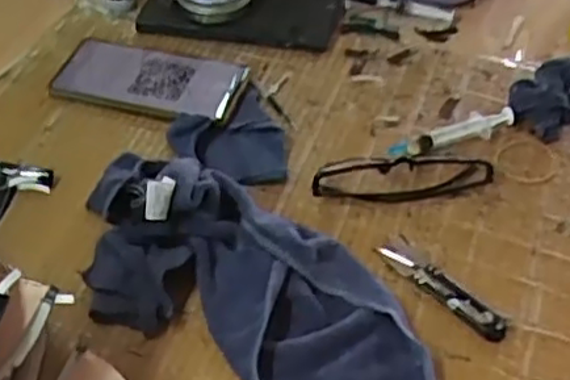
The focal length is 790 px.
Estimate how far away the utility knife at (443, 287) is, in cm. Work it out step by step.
Edges: (384, 245), (506, 336)
Actual size across the view ≈ 10.2 cm
Apparent size = √((506 − 384)² + (336 − 245)²) = 152 px
Distance from the camera = focal length × actual size / apparent size = 790 × 10.2 / 152 = 53.0 cm
